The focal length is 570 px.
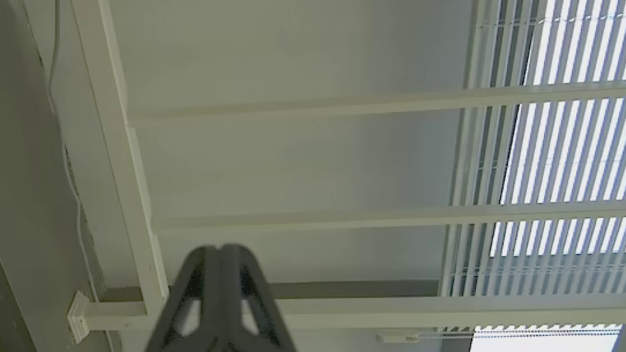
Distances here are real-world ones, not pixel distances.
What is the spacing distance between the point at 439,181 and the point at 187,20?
1.757 feet

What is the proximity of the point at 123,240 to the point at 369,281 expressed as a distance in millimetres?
506

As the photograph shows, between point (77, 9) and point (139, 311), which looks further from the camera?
point (139, 311)

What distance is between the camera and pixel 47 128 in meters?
0.92

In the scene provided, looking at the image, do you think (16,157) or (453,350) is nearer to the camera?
(16,157)

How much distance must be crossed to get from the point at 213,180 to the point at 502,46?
52.3 centimetres

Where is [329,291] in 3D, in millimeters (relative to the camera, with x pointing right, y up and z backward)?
(33, -241, -1192)

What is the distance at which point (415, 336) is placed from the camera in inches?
43.98

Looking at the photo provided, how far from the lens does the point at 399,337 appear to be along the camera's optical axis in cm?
111.6

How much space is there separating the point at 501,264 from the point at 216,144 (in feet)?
1.77

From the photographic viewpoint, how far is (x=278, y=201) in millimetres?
1106

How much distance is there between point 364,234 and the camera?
1.14m

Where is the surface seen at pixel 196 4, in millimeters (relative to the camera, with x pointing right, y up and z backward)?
(-191, 282, -937)

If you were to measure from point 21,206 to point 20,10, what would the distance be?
315 millimetres

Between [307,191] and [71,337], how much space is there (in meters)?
0.52

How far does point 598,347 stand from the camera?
1.11 m

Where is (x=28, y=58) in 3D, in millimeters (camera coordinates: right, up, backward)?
(-456, 195, -864)

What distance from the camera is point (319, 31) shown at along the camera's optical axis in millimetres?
975

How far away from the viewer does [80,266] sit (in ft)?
3.33

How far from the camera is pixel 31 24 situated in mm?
882
